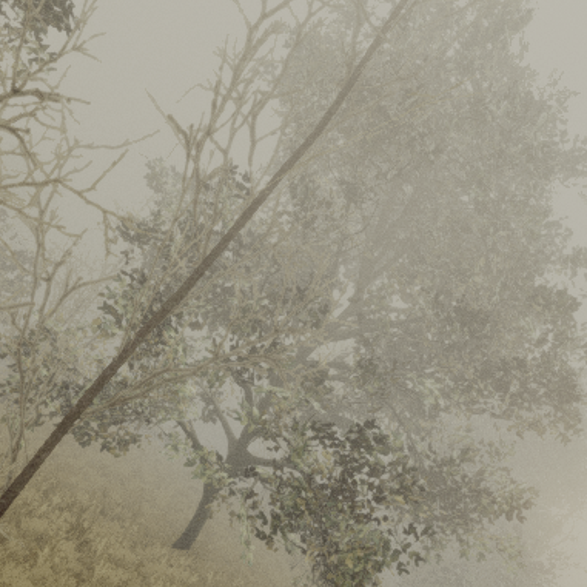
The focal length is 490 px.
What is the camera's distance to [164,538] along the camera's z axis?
42.3ft

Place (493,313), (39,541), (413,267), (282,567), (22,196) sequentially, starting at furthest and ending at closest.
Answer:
(22,196), (282,567), (413,267), (493,313), (39,541)

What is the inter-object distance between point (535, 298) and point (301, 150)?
6316 millimetres

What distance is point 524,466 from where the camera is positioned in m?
26.5

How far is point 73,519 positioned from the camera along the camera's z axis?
9640 millimetres

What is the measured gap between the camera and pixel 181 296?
286 inches

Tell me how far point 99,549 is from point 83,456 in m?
7.71

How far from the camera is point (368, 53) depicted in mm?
8558

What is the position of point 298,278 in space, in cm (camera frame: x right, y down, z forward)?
(19, -37, 1584)

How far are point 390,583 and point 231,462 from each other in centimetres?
3435

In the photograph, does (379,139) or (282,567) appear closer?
(379,139)

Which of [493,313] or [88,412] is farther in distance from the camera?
[493,313]

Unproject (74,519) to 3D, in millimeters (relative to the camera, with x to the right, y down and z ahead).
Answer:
(-4443, 4652, 9646)

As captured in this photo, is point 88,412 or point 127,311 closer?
point 88,412

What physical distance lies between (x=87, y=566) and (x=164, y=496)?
9.22m

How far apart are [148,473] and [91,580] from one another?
13326 mm

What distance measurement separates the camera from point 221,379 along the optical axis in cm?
1050

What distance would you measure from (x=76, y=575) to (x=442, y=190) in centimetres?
1262

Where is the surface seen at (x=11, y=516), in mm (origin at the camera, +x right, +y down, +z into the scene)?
(-5172, 4146, 8757)

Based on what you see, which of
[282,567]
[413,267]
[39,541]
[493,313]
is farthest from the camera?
[282,567]

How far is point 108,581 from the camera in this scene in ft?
26.3
